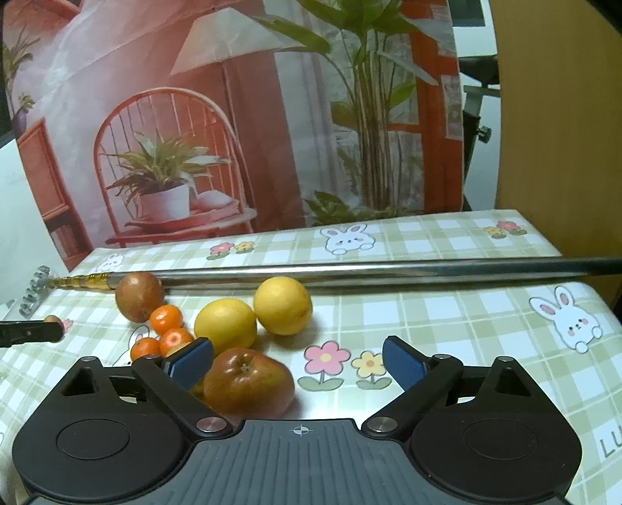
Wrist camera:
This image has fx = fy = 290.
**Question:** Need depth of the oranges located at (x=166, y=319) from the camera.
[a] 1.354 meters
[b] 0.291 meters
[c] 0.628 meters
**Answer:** [b]

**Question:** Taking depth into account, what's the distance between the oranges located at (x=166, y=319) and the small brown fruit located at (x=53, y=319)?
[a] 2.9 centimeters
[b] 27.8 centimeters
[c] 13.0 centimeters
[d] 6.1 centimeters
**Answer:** [c]

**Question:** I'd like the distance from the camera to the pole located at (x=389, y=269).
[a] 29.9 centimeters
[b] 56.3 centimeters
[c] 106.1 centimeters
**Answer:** [a]

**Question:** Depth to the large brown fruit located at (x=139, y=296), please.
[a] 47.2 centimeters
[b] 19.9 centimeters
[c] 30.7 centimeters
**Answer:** [c]

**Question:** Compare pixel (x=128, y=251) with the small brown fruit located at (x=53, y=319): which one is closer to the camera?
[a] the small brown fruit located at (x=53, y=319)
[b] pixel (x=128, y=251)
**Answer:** [a]

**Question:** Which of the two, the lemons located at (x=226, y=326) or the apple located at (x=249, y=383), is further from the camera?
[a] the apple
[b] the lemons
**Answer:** [b]

